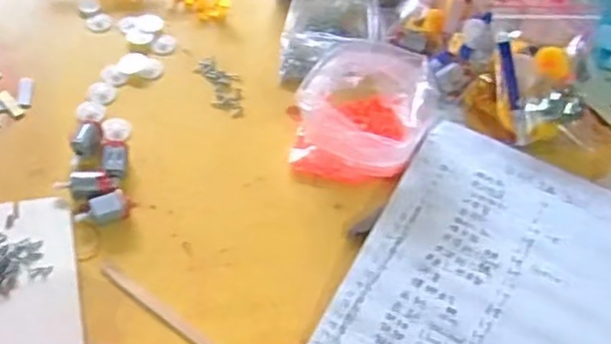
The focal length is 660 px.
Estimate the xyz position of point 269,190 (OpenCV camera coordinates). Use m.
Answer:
(-0.027, 0.013, 0.485)

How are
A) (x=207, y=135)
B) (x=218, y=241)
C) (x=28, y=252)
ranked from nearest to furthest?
1. (x=28, y=252)
2. (x=218, y=241)
3. (x=207, y=135)

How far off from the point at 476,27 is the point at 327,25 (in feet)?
0.39

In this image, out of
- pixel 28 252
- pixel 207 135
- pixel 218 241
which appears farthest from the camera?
pixel 207 135

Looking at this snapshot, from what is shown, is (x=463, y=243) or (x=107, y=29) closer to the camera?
(x=463, y=243)

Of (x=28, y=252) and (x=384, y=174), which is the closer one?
(x=28, y=252)

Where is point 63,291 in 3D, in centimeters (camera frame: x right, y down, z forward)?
(-15.3, 7.7, 40.0)

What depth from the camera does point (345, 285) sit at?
440 mm

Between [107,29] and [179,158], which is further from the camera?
[107,29]

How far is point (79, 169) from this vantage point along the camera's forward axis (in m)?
0.45

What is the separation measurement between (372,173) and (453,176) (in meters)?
0.06

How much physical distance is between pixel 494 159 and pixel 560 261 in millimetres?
85

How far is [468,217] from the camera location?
48.8 centimetres

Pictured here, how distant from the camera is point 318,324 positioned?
424mm

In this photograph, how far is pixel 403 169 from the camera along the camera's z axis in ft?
1.64

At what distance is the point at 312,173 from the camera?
494 millimetres

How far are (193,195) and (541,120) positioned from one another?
265 mm

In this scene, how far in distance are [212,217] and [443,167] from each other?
0.559ft

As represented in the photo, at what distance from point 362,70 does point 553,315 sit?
206 millimetres

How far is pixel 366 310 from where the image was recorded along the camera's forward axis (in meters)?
0.43

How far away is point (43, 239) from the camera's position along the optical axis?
41.6cm

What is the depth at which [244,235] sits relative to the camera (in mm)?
459

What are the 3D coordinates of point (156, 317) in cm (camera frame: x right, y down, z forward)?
(-9.3, 9.2, 40.8)
